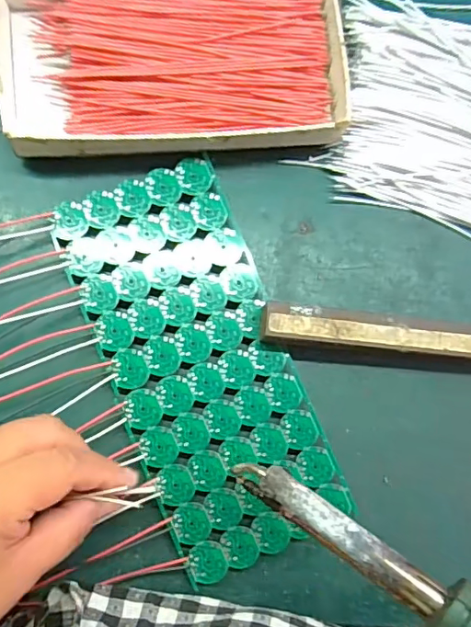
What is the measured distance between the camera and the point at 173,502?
0.869 feet

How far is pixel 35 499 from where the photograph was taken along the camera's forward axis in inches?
7.74

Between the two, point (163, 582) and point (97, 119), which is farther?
point (97, 119)

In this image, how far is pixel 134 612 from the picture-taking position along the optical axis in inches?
9.29

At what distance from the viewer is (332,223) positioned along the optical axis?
321 millimetres

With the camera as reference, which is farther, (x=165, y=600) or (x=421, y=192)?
(x=421, y=192)

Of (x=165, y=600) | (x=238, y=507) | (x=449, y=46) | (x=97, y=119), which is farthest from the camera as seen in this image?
(x=449, y=46)

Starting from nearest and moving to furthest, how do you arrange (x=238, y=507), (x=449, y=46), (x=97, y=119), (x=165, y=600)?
(x=165, y=600), (x=238, y=507), (x=97, y=119), (x=449, y=46)

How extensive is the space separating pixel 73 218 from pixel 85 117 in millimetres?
58

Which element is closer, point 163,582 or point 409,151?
point 163,582

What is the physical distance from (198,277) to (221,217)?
0.122 ft

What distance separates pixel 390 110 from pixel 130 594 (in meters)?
0.308

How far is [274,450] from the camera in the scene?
0.279m

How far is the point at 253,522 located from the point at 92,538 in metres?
0.086

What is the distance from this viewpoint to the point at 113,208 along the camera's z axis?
296 mm

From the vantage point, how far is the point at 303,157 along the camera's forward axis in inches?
12.92

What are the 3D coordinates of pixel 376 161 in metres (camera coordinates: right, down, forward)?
(0.082, -0.087, 0.328)

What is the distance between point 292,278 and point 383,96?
0.397 ft

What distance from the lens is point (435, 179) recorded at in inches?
13.06

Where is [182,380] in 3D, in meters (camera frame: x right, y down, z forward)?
(-0.029, 0.038, 0.281)

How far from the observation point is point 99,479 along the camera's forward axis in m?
0.220

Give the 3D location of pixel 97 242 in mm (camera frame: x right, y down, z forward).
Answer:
(-77, -37, 291)
